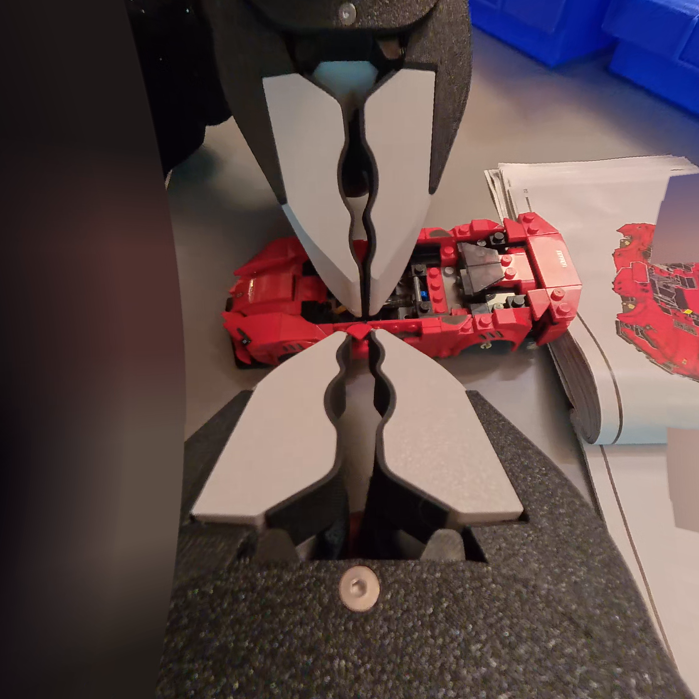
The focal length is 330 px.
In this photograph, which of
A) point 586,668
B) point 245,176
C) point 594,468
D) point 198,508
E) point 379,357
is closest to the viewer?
point 586,668

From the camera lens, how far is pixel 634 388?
0.129 meters

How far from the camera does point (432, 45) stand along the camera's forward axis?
0.396ft

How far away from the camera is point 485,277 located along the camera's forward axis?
0.499ft

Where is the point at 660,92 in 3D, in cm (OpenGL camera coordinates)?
(23.4, 19.2, -24.5)

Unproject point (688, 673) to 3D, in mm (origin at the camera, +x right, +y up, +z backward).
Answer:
(114, -109, -104)

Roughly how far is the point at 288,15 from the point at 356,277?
0.286 feet

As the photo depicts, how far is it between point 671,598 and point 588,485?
42 mm

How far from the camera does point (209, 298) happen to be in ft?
0.663

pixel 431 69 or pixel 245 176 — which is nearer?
pixel 431 69

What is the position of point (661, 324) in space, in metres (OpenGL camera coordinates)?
(0.143, 0.011, -0.146)

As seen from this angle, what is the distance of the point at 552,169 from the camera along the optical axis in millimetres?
224

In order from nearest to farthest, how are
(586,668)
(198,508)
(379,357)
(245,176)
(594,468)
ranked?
(586,668), (198,508), (379,357), (594,468), (245,176)

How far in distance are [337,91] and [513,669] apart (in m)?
0.180

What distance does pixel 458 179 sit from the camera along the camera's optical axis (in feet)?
0.761

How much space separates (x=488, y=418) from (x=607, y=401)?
0.265ft

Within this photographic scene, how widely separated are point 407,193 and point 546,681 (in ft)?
0.459

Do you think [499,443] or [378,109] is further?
[378,109]

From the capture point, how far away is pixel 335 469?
0.237 ft

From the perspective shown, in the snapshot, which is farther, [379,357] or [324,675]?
[379,357]

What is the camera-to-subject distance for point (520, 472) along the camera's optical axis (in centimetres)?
7.0

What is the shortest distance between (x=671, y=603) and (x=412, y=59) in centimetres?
21.7

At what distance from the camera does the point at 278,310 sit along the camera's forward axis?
0.537 ft
